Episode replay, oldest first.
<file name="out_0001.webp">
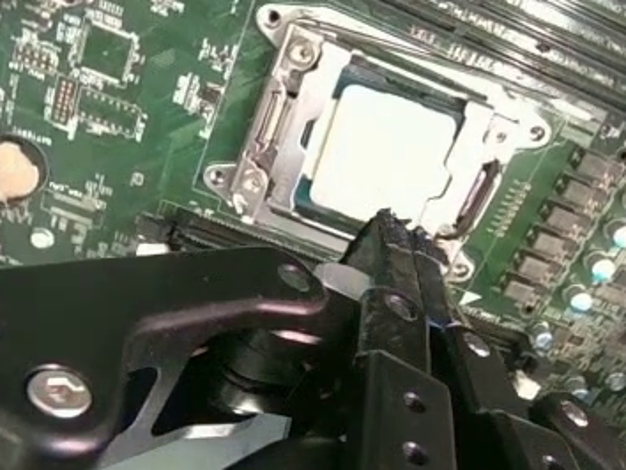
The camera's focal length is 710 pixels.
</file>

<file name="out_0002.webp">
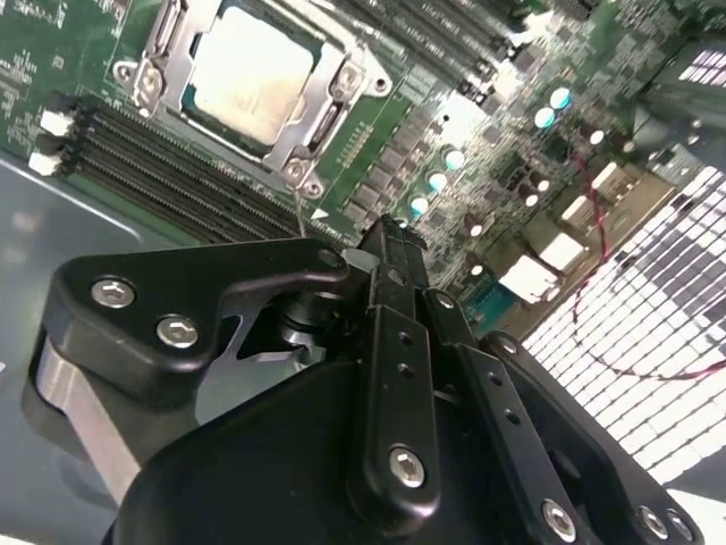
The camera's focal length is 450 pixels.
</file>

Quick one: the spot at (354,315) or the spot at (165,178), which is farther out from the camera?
spot at (165,178)
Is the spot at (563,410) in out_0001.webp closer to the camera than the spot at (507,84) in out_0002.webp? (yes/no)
yes
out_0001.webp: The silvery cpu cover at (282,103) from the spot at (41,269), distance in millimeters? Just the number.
153
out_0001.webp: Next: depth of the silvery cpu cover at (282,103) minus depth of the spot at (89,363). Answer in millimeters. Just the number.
154
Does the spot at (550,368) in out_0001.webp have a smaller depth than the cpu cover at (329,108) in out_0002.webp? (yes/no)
no
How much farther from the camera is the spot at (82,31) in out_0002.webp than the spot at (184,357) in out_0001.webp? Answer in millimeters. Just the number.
87
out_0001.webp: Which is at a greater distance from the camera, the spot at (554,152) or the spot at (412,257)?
spot at (554,152)
